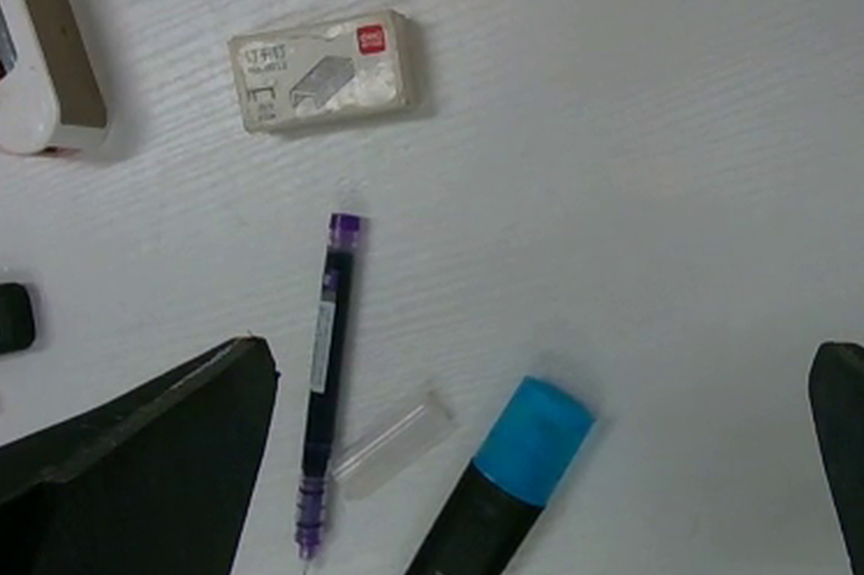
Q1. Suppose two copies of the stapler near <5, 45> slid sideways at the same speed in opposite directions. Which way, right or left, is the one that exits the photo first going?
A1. Left

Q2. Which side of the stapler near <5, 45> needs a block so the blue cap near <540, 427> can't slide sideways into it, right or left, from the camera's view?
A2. Right

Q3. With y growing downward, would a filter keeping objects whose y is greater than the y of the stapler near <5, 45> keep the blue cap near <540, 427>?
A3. Yes

